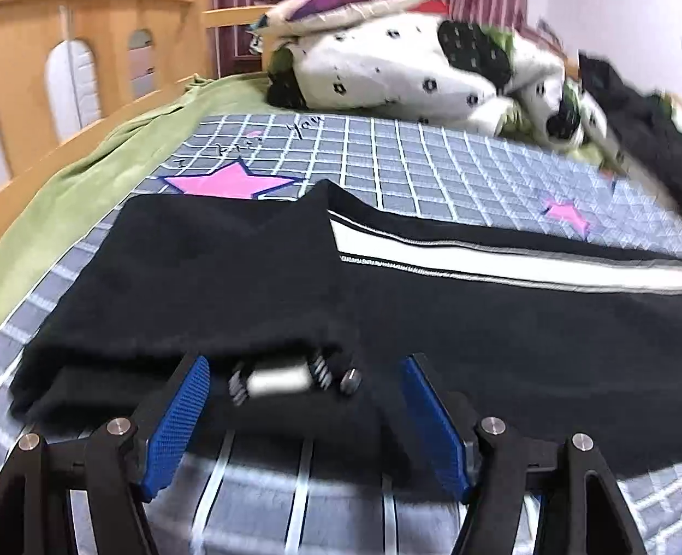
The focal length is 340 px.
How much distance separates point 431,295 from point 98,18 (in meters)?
0.663

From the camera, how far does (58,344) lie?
13.1 centimetres

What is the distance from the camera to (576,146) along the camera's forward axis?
2.076ft

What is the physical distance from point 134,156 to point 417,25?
563 millimetres

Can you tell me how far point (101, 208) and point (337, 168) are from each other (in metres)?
0.300

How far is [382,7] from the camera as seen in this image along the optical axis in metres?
0.528

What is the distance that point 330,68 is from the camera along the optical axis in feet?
1.751

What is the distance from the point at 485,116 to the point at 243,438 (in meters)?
0.635

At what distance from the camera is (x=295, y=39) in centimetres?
59.6

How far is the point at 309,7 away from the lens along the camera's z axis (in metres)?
0.492

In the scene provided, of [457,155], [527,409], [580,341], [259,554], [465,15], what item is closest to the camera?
[259,554]

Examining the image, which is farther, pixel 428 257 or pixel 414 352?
pixel 428 257

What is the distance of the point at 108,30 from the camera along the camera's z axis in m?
0.374

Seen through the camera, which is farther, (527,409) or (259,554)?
(527,409)

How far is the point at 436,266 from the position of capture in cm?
26.5

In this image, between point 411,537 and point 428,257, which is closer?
point 411,537

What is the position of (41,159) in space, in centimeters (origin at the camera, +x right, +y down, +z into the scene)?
(-40.9, -16.4, 30.6)

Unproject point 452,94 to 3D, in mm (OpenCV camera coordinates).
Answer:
(208, -324, 520)

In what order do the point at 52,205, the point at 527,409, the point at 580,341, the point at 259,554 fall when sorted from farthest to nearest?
the point at 52,205 → the point at 580,341 → the point at 527,409 → the point at 259,554

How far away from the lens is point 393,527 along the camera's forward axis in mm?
126

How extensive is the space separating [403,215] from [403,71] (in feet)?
1.161

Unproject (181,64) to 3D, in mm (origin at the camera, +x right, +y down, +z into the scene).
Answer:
(-434, -601, 730)

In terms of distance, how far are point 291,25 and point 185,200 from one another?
1.676 ft
